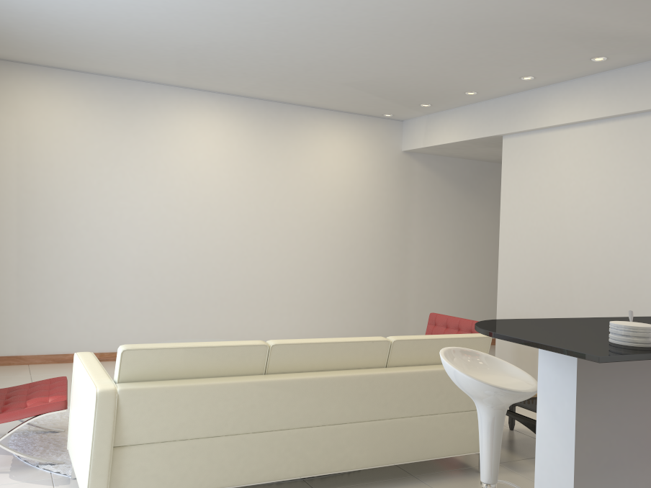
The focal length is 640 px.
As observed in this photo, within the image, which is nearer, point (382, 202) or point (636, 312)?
point (636, 312)

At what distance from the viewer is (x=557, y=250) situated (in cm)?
650

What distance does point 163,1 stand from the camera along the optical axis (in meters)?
4.63

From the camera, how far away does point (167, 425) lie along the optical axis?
3.25 m

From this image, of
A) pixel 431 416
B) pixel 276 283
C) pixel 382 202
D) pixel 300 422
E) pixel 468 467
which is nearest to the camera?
pixel 300 422

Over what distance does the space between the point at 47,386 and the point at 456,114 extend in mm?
5544

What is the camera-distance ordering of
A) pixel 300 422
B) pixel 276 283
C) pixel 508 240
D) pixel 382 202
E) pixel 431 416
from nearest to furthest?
pixel 300 422, pixel 431 416, pixel 508 240, pixel 276 283, pixel 382 202

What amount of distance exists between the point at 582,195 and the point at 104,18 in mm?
4671

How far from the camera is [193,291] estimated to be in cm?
763

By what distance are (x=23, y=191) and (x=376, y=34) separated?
13.5ft

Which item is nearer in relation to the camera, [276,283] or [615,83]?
[615,83]

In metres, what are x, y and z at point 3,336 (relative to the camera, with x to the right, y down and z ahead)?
(-3.34, 0.96, 6.73)

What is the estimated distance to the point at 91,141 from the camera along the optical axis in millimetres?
7029

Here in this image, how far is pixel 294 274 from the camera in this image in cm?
822

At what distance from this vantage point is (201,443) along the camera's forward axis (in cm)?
336

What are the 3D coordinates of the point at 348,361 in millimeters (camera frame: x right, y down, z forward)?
(132, 681, 3761)

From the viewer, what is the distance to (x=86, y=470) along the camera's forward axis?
3.16 metres

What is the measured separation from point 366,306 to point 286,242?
1.48 meters

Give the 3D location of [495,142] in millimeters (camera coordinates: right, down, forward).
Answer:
(2086, -1243, 7762)

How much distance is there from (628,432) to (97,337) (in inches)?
233

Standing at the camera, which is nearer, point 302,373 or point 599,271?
point 302,373

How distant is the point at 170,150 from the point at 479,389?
5567mm

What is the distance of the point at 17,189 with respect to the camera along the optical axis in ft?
22.0
